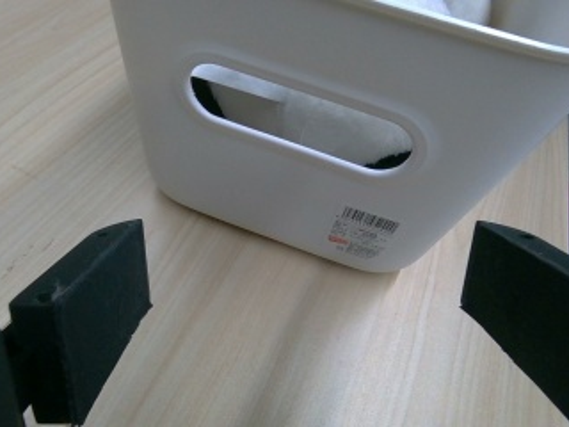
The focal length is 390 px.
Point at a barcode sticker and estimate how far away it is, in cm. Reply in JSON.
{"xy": [361, 232], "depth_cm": 19.0}
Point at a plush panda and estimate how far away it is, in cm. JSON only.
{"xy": [351, 136], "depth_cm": 20.1}
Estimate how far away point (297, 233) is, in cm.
20.8
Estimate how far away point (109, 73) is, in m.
0.290
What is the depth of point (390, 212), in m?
0.174
